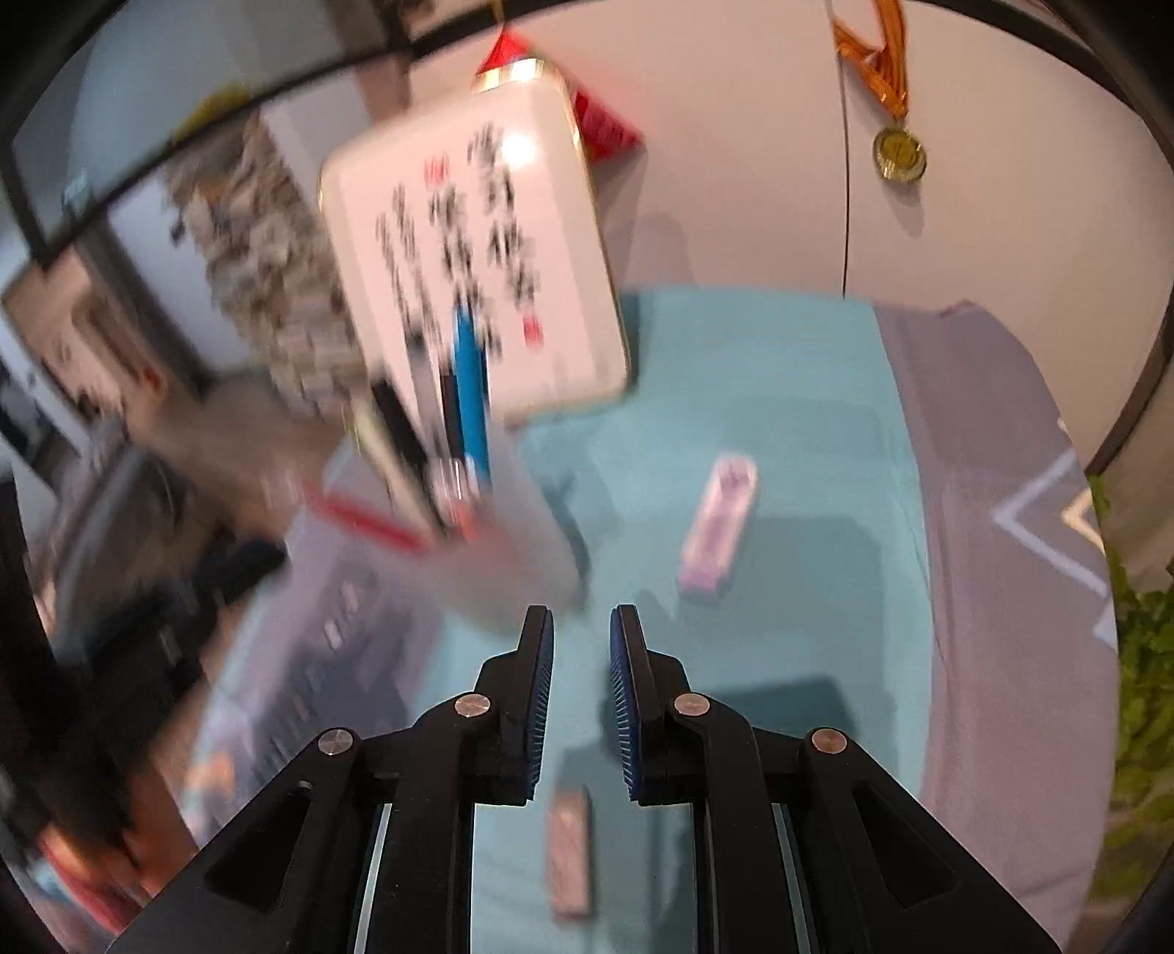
Measure the blue pen at x=467, y=352 to the pink eraser at x=711, y=544, straight line. Measure in centimetres. Roughly 13.8 cm
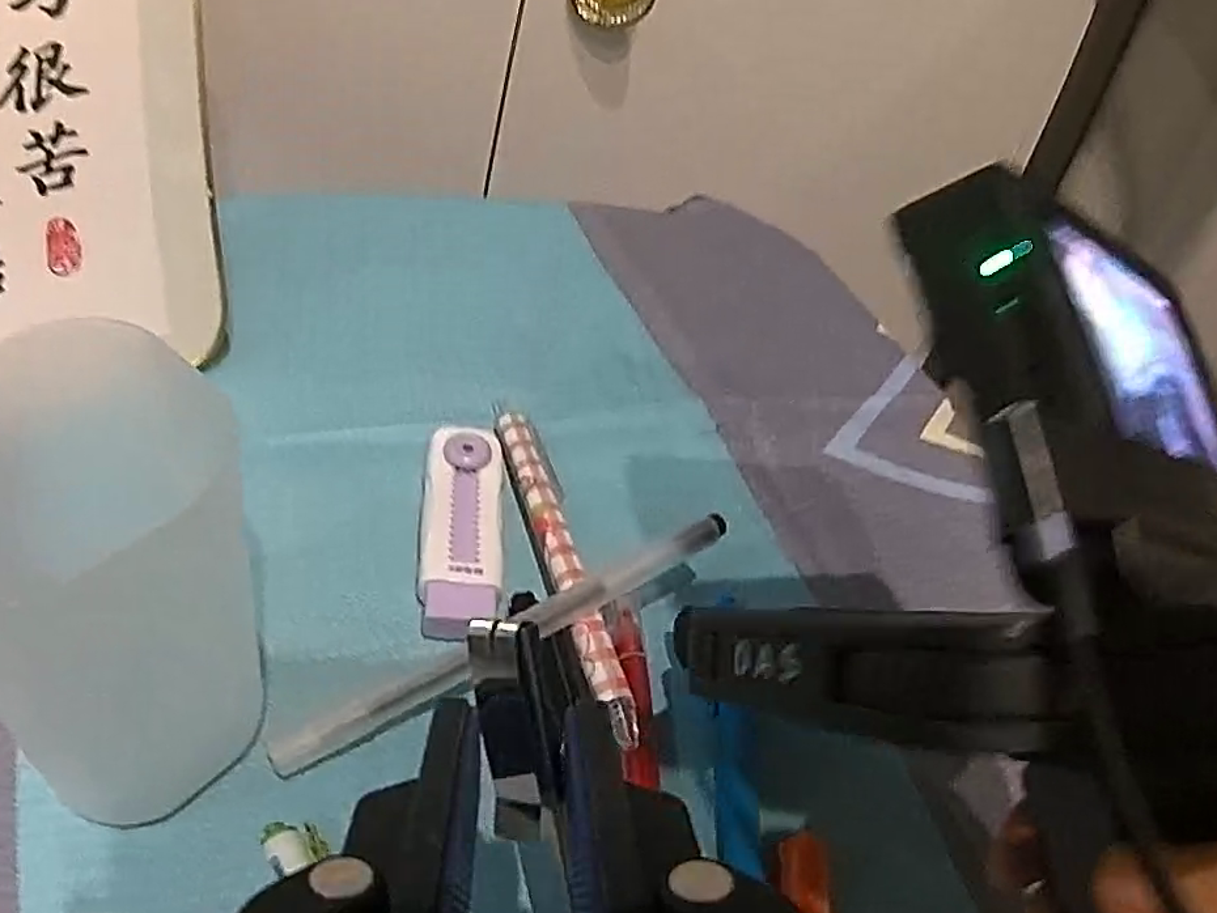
Measure the white eraser at x=465, y=475 to the frosted plastic cup at x=58, y=499, straight line. Measure in centimetres. Roughly 13.3 cm
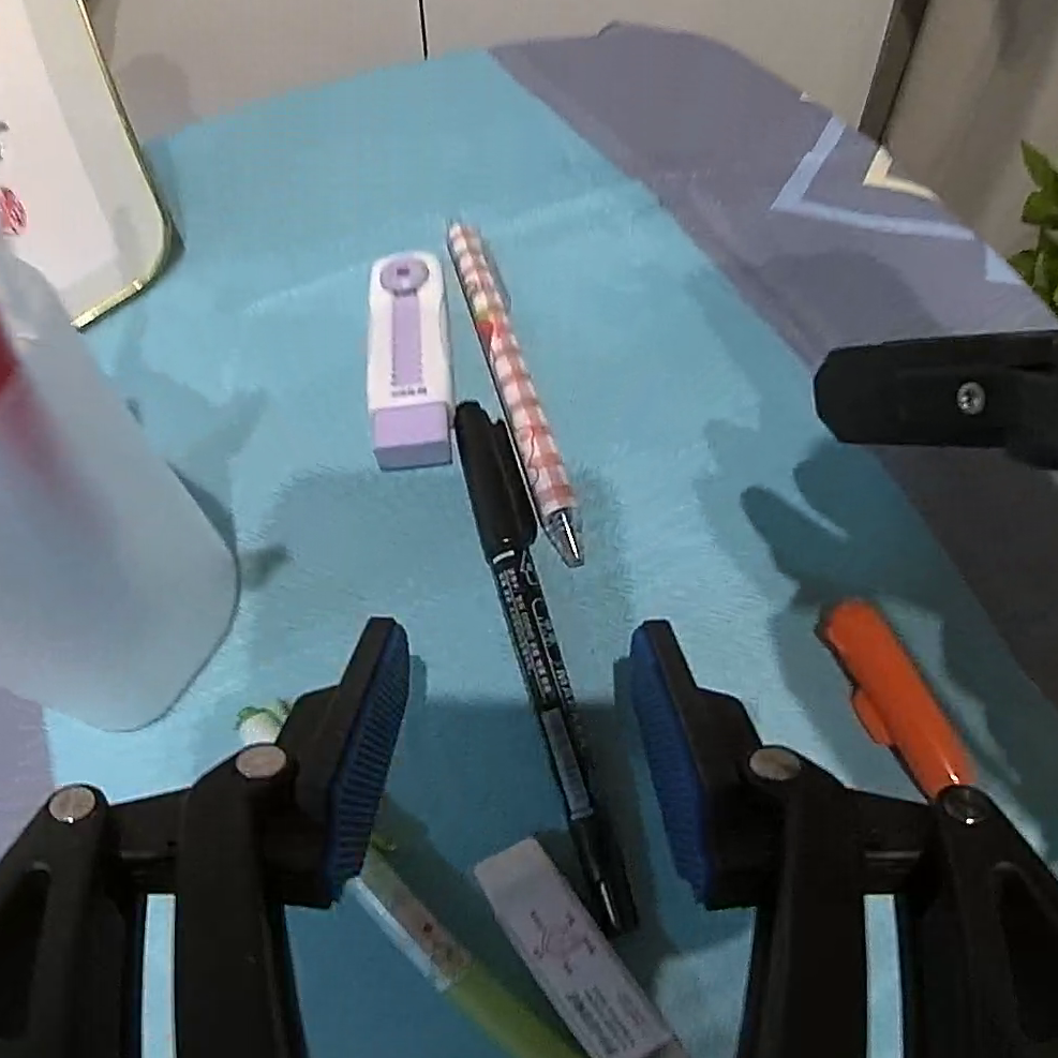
Measure the orange pen at x=898, y=708 to the frosted pen cup at x=53, y=563, straight line. Measure in centimetres. Roughly 17.6 cm
